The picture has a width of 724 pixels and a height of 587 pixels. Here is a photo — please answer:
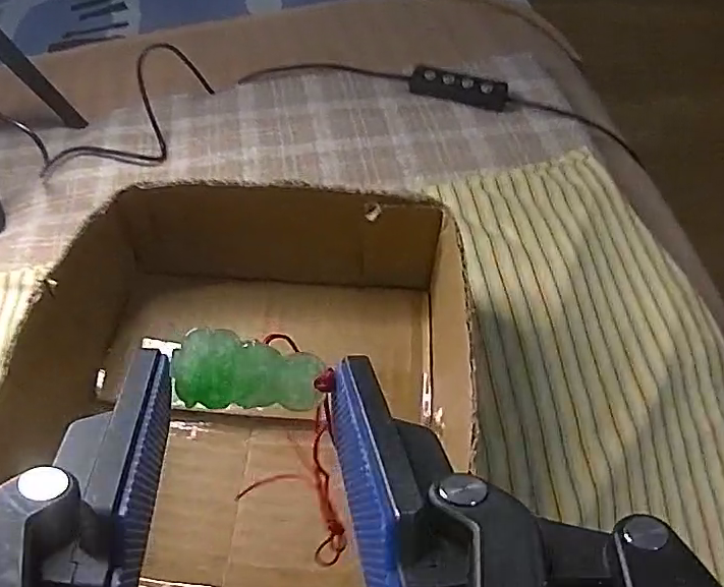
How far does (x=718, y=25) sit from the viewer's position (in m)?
1.153

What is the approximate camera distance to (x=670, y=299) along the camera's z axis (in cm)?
30.7

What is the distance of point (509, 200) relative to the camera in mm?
356

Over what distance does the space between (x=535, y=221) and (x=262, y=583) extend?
0.770 ft

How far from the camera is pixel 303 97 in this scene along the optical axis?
42.8cm

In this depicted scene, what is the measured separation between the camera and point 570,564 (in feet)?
0.260

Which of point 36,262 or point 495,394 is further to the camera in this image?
point 36,262

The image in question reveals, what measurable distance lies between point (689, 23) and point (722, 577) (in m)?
1.286

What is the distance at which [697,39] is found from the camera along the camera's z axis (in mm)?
1117

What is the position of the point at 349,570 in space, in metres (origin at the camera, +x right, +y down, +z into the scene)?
(-0.001, 0.112, 0.237)

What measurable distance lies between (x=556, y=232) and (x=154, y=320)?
22.1 cm

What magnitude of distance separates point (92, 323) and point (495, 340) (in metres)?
0.194

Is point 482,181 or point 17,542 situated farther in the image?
point 482,181

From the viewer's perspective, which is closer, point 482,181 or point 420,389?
point 420,389

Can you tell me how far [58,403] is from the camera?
25.2cm

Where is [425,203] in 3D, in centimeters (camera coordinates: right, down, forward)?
(2.8, -3.9, 27.6)

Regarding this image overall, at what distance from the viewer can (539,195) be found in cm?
35.7

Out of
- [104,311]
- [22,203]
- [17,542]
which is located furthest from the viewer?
[22,203]

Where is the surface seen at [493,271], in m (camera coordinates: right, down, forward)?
(0.069, -0.010, 0.327)

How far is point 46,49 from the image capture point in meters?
0.522

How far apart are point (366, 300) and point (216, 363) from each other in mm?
199

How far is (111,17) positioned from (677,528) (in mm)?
631

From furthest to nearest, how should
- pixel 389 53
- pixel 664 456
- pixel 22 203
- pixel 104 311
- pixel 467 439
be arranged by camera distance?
pixel 389 53
pixel 22 203
pixel 104 311
pixel 664 456
pixel 467 439
